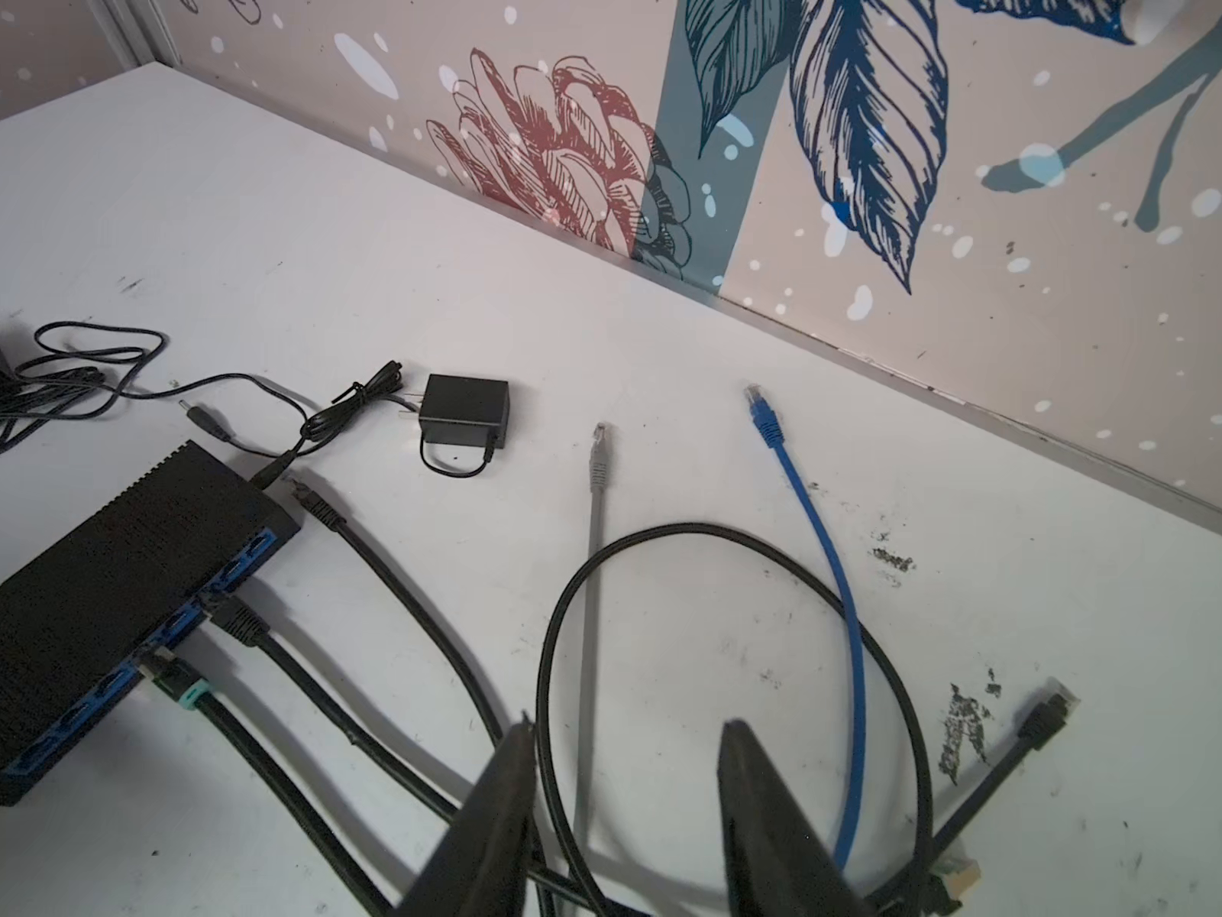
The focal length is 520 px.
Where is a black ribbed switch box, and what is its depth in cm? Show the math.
Position in the image: (17, 676)
Edges: (29, 563), (138, 677)
Size in the image = sqrt((138 - 29)^2 + (677 - 563)^2) = 158 px
Real size: about 7.0 cm
Depth = focal length * real size / size in the image = 520 * 7.0 / 158 = 23.0 cm
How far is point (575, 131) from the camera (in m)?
0.428
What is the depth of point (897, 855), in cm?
24.3
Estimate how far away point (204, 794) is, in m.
0.220
